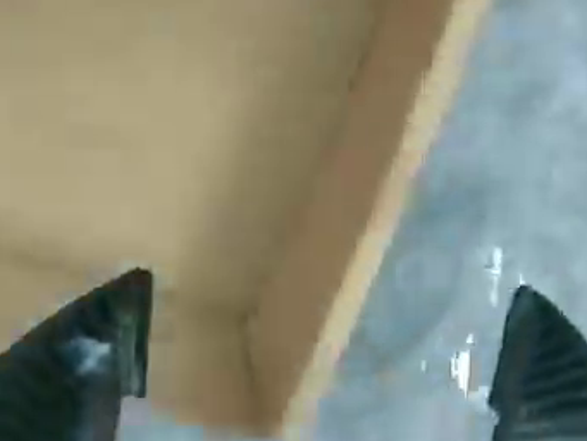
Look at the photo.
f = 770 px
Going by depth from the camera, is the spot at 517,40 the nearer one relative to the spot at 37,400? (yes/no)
no
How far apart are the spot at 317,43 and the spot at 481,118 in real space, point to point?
roughly 0.040 meters
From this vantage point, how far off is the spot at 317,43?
roughly 0.167 meters
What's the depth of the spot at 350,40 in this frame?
roughly 0.168 meters
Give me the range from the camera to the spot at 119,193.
roughly 0.176 meters
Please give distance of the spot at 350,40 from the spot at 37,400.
roughly 0.105 meters
